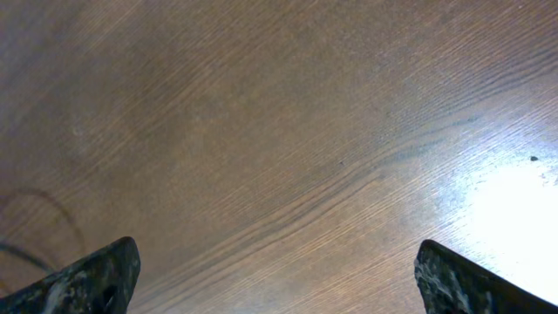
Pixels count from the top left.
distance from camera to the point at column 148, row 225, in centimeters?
Roughly 31.6 cm.
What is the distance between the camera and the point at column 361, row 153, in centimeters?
It's 27.3 cm away.
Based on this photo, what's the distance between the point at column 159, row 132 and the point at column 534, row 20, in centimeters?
Close to 35.9 cm.
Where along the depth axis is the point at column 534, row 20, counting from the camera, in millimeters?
238 mm, roughly.
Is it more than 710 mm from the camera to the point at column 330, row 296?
nope
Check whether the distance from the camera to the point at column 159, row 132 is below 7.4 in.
nope
